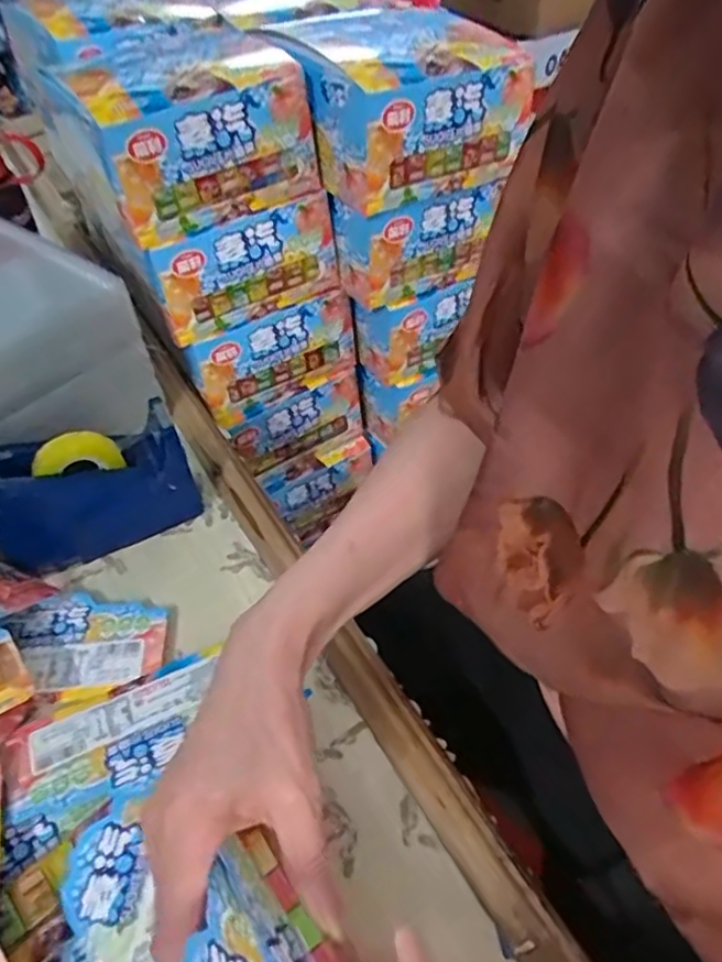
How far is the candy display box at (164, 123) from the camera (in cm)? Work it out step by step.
Edge pixels: (62, 166), (304, 78)
Real span ~ 20.3 cm
Apparent span = sqrt((304 - 62)**2 + (166 - 78)**2) = 258 px
Focal length ~ 700 px
Distance = focal length * real span / apparent span = 700 * 20.3 / 258 = 55.1 cm
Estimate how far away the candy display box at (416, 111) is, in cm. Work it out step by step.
Edge pixels: (267, 31), (517, 152)
Real span ~ 21.7 cm
Apparent span = sqrt((517 - 267)**2 + (152 - 31)**2) = 278 px
Distance = focal length * real span / apparent span = 700 * 21.7 / 278 = 54.6 cm
